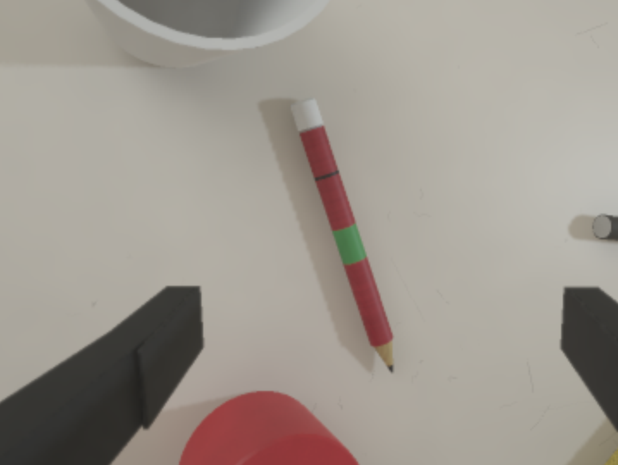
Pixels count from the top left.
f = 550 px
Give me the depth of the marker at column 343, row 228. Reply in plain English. The depth of the marker at column 343, row 228 is 9.5 inches.
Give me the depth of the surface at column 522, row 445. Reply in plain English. The depth of the surface at column 522, row 445 is 11.7 inches.
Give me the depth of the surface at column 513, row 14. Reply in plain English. The depth of the surface at column 513, row 14 is 11.0 inches.
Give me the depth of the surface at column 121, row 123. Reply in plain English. The depth of the surface at column 121, row 123 is 8.6 inches.
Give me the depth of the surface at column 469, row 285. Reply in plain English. The depth of the surface at column 469, row 285 is 11.0 inches.
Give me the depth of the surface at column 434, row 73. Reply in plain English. The depth of the surface at column 434, row 73 is 10.4 inches.
